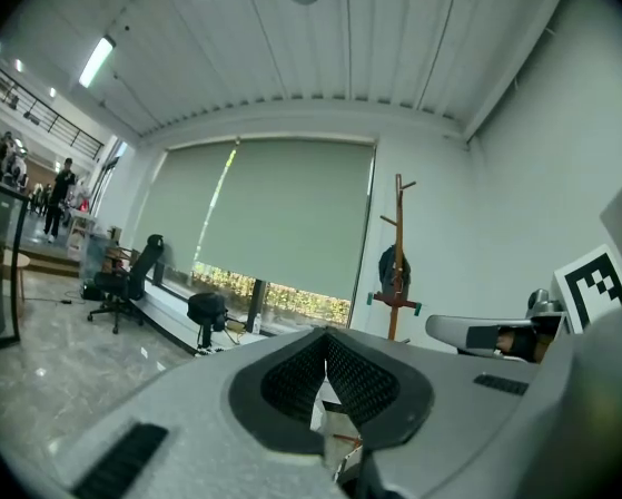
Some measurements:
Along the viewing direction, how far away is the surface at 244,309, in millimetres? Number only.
1676

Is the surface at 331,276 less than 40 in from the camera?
No

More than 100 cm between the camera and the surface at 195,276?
Yes

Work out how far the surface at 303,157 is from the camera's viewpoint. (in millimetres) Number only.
1683

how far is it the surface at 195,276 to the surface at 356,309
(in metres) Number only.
1.845

